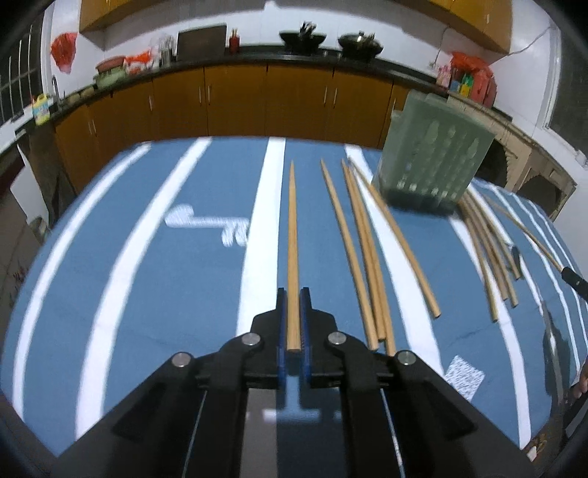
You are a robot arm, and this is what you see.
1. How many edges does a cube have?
Twelve edges
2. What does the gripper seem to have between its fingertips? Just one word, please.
Stick
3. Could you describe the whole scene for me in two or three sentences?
A black gripper reaches over a blue surface with white stripes, where several long, thin pieces are scattered near a green container. Behind it is a kitchen with brown cabinets, a dark countertop and assorted items along the counter.
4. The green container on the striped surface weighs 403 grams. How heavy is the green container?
403 grams
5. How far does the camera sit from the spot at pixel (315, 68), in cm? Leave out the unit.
100.3
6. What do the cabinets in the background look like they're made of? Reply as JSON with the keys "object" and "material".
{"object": "cabinets", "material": "wood"}
